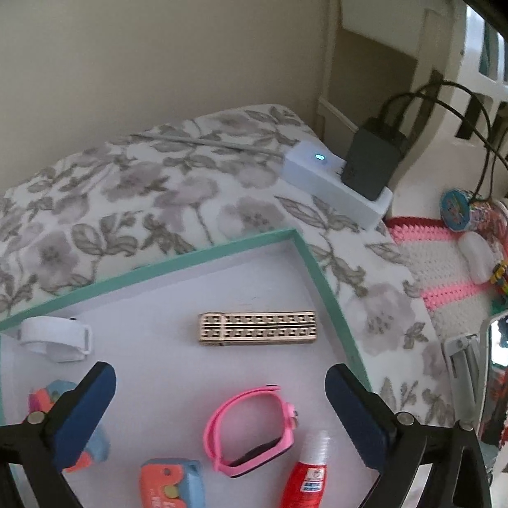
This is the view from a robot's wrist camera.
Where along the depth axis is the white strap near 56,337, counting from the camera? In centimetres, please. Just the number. 14.5
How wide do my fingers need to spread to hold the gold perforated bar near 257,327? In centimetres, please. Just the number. 2.1
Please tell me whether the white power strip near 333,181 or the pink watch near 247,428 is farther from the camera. white power strip
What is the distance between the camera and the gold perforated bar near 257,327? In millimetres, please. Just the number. 164
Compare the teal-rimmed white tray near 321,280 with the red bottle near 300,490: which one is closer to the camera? red bottle
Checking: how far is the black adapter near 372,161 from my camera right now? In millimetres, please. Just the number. 157
